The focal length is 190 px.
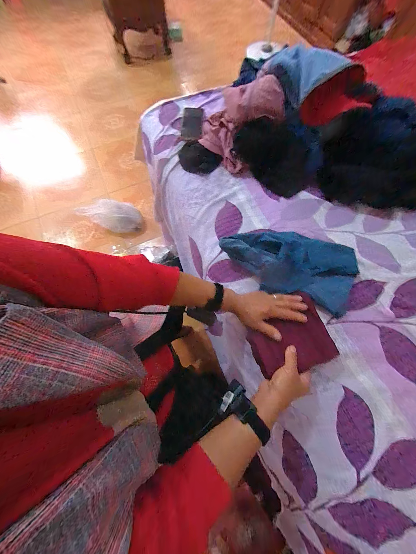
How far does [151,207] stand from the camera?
1.369 m

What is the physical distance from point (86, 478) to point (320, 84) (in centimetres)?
80.8

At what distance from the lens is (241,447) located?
306mm

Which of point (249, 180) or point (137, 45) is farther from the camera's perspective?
point (137, 45)

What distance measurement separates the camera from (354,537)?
33.9 cm

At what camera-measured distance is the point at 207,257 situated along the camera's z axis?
0.538 m

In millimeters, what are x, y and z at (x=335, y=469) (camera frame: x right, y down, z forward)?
(251, 381, 369)

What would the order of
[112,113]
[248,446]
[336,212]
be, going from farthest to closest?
[112,113] > [336,212] > [248,446]

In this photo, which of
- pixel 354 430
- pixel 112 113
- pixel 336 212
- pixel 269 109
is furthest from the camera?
pixel 112 113

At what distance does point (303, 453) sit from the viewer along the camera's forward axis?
15.27 inches

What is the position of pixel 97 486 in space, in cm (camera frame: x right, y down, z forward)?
(-10.1, 19.2, 17.1)

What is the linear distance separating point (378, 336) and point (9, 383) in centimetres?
63.6

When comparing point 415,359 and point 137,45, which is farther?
point 137,45

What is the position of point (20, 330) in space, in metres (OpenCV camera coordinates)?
(-0.162, 0.046, 0.161)

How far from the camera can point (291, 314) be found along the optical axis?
1.388 ft

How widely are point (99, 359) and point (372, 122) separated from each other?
79.2 cm

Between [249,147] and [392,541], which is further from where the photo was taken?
[249,147]

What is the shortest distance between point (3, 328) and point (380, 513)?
0.646 meters

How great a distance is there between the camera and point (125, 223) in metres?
1.211

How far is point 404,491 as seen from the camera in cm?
35.1

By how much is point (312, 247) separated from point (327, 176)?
0.242 meters

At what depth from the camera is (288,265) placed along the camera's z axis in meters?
0.467

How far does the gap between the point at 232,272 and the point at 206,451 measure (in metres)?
0.362
